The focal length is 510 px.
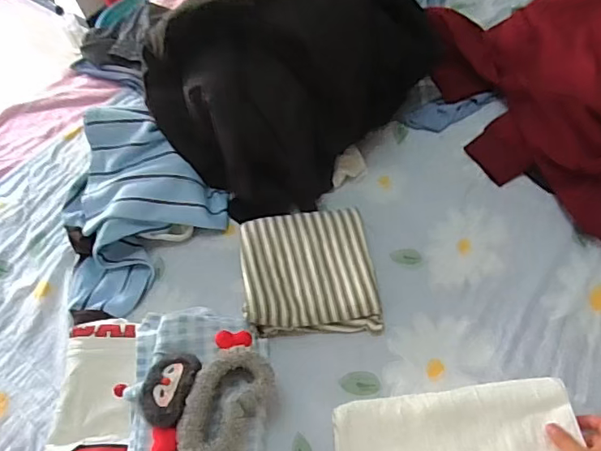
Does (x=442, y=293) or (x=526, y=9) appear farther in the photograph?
(x=526, y=9)

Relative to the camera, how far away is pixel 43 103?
3.828 ft

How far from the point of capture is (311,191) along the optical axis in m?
0.870

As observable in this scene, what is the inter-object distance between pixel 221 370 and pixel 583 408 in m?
0.478

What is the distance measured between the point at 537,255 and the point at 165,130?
633mm

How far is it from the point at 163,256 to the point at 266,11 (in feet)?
1.345

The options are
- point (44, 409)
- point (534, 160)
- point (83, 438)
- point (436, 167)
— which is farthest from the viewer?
point (436, 167)

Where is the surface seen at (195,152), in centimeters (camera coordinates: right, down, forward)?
(-16.8, -11.3, 88.2)

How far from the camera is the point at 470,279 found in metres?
0.764

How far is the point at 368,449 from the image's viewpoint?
598 mm

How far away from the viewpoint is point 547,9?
41.35 inches

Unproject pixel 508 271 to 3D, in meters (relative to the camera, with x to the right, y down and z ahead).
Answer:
(0.328, 0.074, 0.763)

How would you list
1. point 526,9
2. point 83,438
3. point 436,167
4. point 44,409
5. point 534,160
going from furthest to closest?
1. point 526,9
2. point 436,167
3. point 534,160
4. point 44,409
5. point 83,438

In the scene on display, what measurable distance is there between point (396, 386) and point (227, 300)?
0.302m

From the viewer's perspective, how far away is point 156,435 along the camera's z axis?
59.1 cm

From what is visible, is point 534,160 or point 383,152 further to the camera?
point 383,152

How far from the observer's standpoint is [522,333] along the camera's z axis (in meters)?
0.698

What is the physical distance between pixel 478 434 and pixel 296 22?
24.05 inches

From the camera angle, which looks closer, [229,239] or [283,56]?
[283,56]

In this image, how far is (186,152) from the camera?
883 millimetres

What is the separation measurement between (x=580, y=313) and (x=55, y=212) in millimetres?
900

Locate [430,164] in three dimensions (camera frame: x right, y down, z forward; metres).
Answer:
(0.239, -0.106, 0.919)

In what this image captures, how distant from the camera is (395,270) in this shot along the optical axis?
0.789 meters
